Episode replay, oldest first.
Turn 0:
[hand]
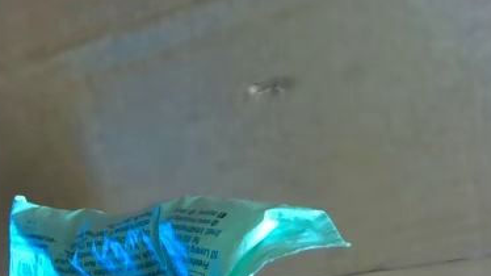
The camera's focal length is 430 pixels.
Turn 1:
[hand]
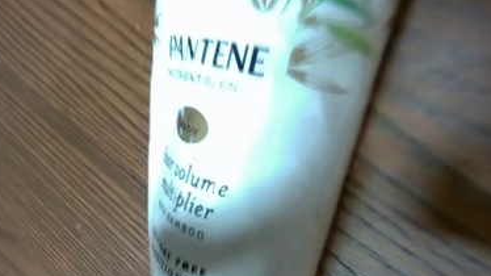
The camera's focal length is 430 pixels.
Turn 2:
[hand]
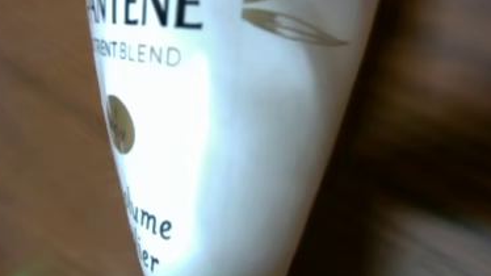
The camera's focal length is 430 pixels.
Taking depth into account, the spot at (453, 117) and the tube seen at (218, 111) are 5 cm apart.
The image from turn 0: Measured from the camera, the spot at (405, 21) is 18 cm away.
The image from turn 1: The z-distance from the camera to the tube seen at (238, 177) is 10 cm.
